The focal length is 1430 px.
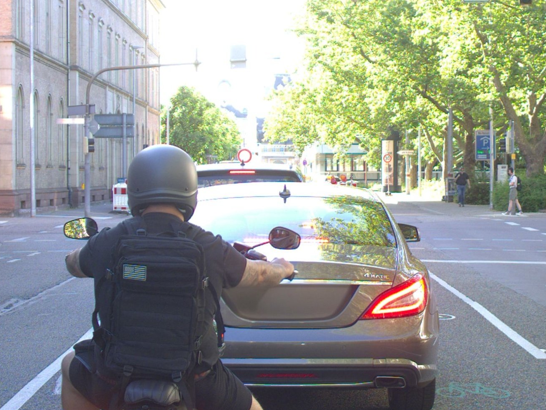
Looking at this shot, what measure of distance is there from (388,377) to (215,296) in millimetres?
3197

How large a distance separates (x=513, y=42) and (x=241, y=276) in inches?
2357

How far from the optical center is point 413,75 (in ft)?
238

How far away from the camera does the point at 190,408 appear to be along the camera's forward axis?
16.2ft

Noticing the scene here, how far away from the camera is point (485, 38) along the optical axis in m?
55.1

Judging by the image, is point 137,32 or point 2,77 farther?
point 137,32

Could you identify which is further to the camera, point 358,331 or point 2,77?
point 2,77

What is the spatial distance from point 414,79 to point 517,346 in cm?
5948

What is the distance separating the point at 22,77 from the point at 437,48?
2657 cm

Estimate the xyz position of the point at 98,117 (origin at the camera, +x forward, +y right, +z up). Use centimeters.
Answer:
(6394, -775, 389)

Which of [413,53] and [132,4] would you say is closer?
[413,53]

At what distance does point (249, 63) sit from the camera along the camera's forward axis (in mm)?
51894

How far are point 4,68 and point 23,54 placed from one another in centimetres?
80

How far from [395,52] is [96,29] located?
15.4 metres

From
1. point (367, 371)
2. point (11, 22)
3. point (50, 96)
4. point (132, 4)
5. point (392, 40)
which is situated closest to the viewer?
point (367, 371)

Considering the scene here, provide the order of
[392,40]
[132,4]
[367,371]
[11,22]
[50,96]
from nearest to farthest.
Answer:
[367,371] < [11,22] < [50,96] < [392,40] < [132,4]

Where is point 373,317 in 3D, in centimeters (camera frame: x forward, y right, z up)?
(797, 56, -62)

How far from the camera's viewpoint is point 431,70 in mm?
71662

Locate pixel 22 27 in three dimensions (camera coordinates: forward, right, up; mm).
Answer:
(48337, -8425, 5946)

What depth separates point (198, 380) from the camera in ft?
16.0

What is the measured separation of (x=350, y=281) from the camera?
8050 millimetres

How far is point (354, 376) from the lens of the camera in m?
7.81

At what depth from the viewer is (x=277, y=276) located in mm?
5558
